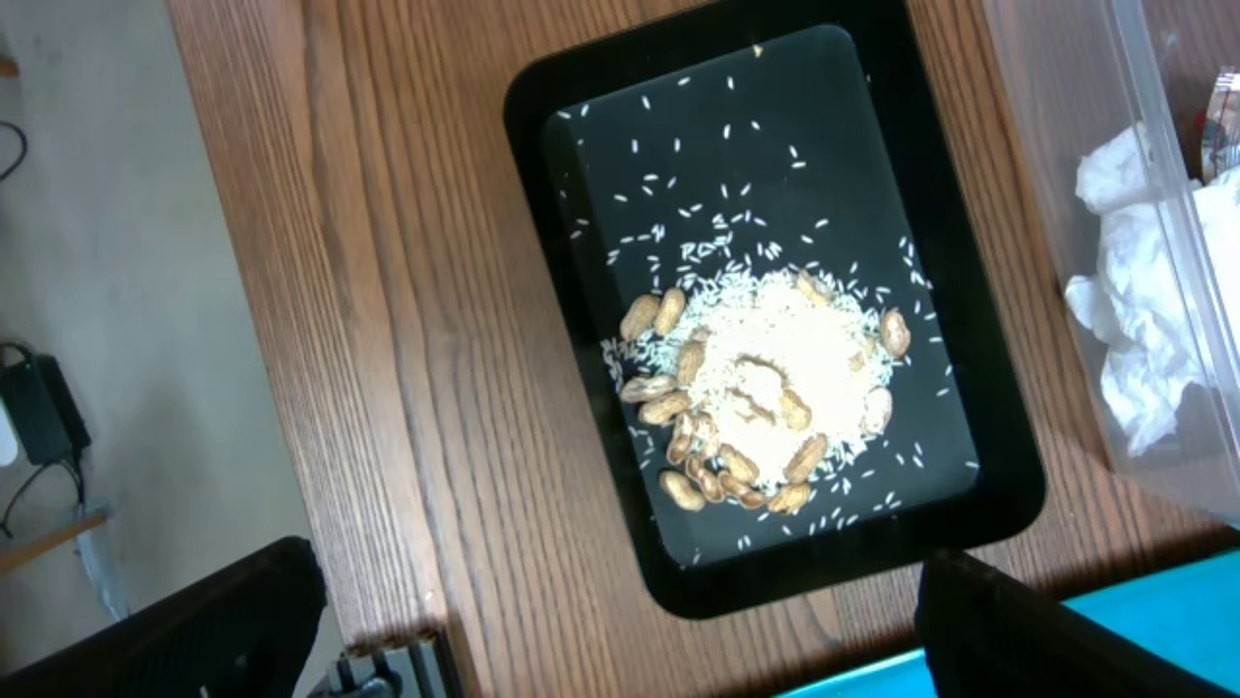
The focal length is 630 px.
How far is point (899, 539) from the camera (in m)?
0.314
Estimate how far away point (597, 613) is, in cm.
33.5
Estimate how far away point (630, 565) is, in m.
0.333
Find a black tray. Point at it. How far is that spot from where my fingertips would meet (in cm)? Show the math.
Where the fingertips would meet: at (615, 574), depth ≈ 9.5 cm
Black tray: at (834, 90), depth ≈ 31.7 cm
Ahead = object depth − fingertip depth = 31.7 − 9.5 = 22.2 cm
Right of the fingertips ≈ 10.8 cm
Down from the fingertips ≈ -16.6 cm
Total distance = √(ahead² + right² + down²) = √(22.2² + 10.8² + (-16.6)²) = 29.7 cm
